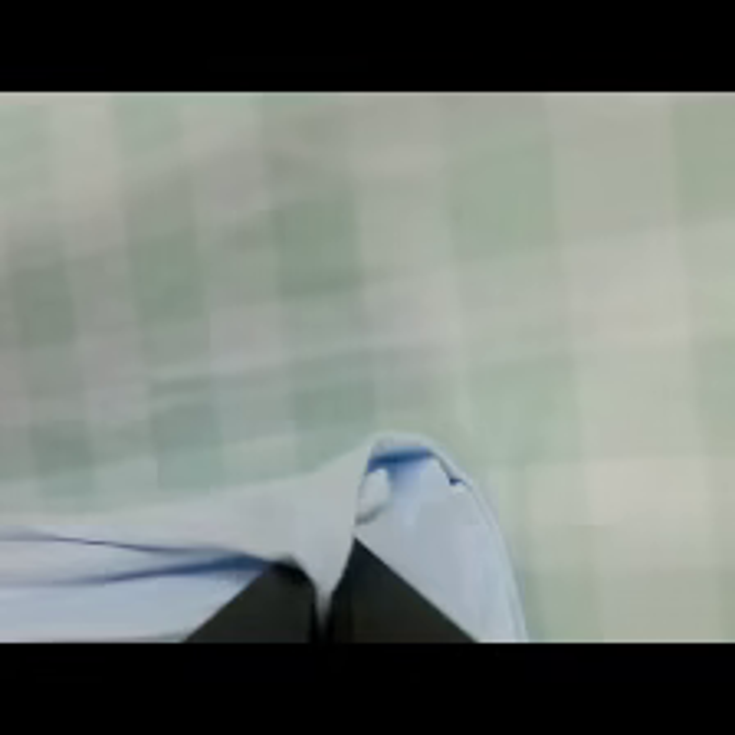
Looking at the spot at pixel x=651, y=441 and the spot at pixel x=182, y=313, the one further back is the spot at pixel x=182, y=313.
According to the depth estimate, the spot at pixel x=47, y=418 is 385 millimetres from the camera.
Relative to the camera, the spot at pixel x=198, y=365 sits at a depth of 347 millimetres.
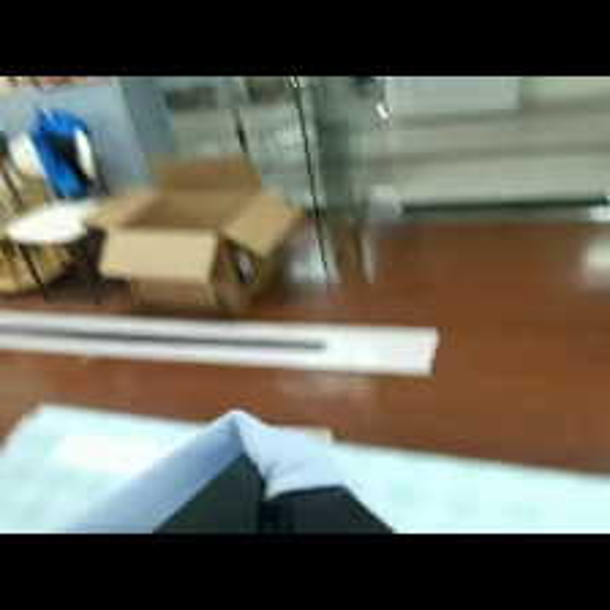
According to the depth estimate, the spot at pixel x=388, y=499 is 846 millimetres from the camera.
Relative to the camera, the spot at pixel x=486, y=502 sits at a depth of 814 millimetres.
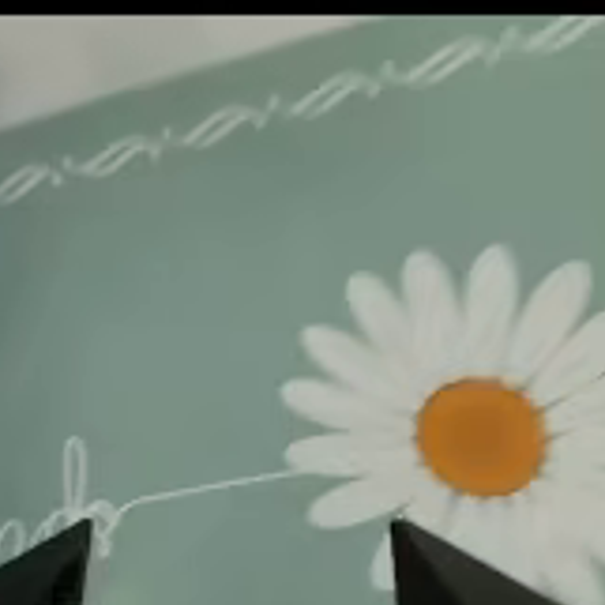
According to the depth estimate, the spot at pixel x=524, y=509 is 266 millimetres from the camera.
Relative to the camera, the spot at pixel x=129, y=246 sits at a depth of 286 millimetres.
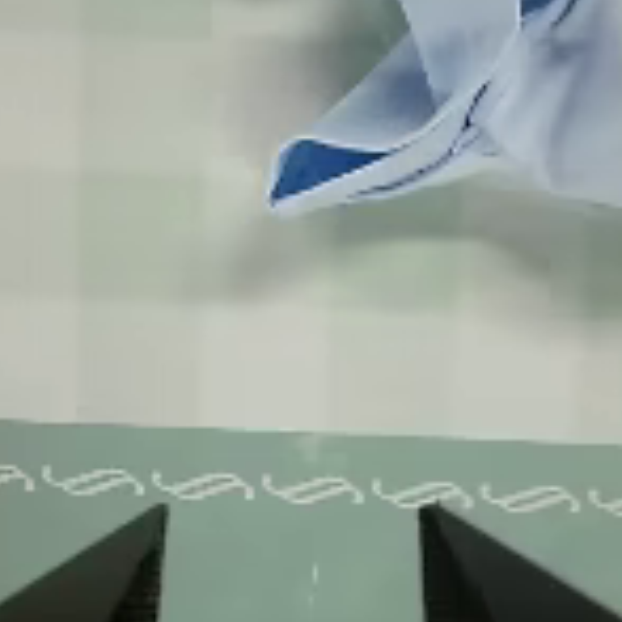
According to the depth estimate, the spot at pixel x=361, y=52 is 306 millimetres from the camera.
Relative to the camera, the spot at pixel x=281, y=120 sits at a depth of 306 millimetres.
